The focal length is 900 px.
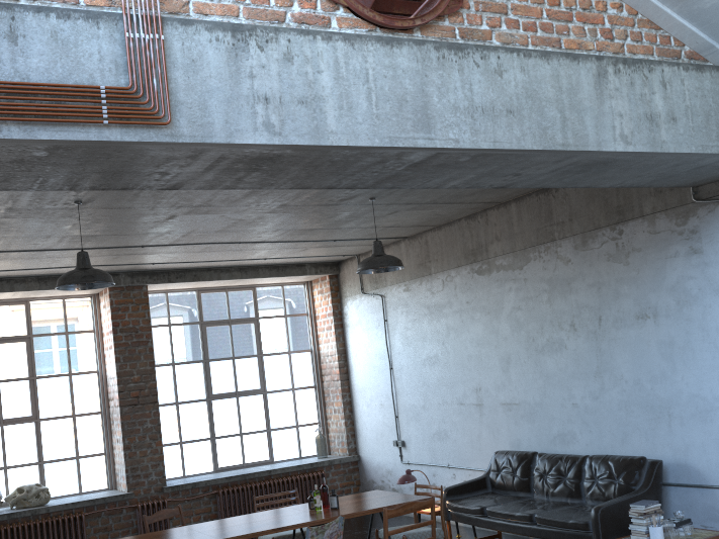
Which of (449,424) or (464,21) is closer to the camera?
(464,21)

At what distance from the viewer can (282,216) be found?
9.78m

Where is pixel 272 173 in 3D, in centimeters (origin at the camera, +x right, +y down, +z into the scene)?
(-54, -59, 558)

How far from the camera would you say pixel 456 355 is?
1143 cm

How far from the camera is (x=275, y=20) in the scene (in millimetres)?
5134

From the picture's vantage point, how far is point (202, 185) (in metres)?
5.70

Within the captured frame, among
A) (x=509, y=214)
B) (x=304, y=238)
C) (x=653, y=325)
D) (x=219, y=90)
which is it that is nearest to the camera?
(x=219, y=90)

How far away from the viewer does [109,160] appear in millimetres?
4847

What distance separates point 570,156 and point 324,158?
1.79 m

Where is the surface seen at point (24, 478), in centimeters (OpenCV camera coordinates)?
(-468, 293, 1250)

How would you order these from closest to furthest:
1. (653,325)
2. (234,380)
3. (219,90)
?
(219,90)
(653,325)
(234,380)

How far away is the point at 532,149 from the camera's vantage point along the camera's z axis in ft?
18.8

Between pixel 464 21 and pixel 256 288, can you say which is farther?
pixel 256 288

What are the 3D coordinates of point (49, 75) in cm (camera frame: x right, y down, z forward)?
(-150, -94, 440)

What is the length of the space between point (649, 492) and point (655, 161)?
3.26m

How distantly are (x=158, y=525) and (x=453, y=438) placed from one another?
4.26m

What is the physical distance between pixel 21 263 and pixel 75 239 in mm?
1618

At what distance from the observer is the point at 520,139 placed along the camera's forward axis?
18.7 ft

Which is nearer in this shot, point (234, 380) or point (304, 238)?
point (304, 238)

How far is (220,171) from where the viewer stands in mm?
5379

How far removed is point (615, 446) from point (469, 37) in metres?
4.95

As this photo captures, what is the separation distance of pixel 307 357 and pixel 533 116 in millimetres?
9510

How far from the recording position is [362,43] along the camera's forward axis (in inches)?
207
